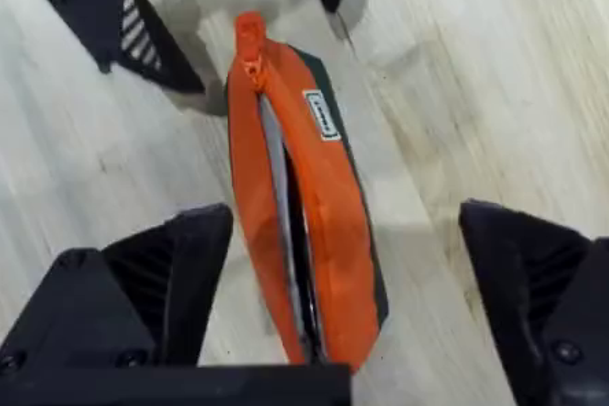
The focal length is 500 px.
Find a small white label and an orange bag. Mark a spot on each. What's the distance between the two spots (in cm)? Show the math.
Small white label: at (329, 132), depth ≈ 33.6 cm
Orange bag: at (302, 209), depth ≈ 28.5 cm
Gap across the image ≈ 5.0 cm
Depth gap = 33.6 - 28.5 = 5.1 cm
Straight-line distance = √(gap across the image² + depth gap²) = √(5.0² + 5.1²) = 7.1 cm
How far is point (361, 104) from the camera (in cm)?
38.3
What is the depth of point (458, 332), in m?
0.380
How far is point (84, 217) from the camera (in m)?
0.381
